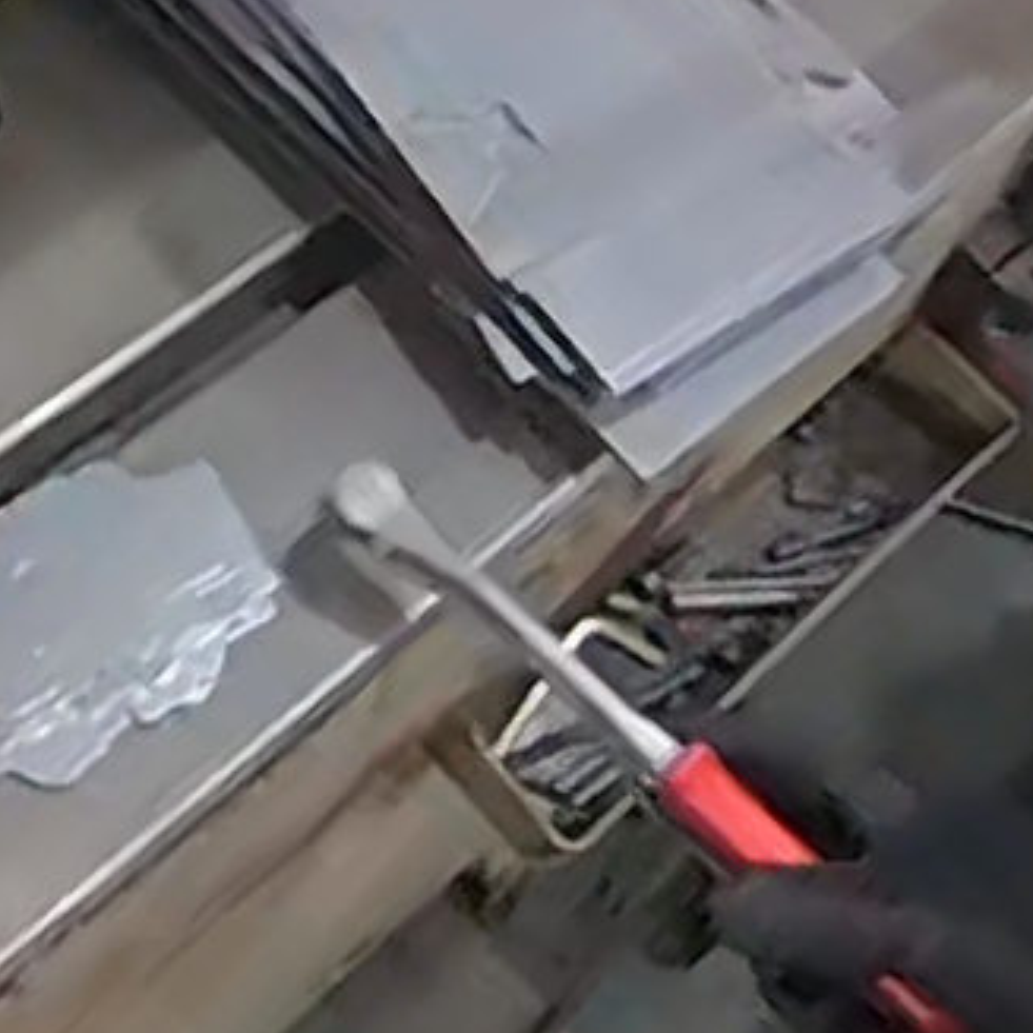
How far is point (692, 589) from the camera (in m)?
0.851
